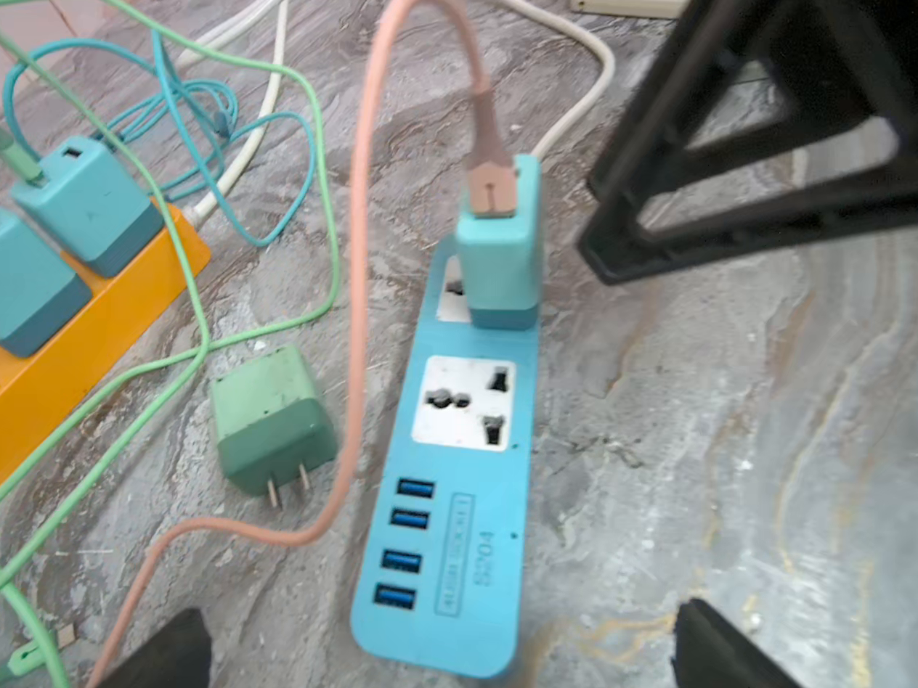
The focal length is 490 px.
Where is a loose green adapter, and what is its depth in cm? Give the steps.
Position in the image: (271, 420)
Edge pixels: (241, 364), (293, 480)
Apparent size = √((293 − 241)² + (480 − 364)²) = 127 px
True size ≈ 5.0 cm
Depth = focal length × true size / apparent size = 490 × 5.0 / 127 = 19.3 cm
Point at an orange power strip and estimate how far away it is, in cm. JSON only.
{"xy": [6, 406], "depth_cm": 20.7}
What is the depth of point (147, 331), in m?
0.25
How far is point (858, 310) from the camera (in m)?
0.20
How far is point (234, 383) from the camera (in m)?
0.20
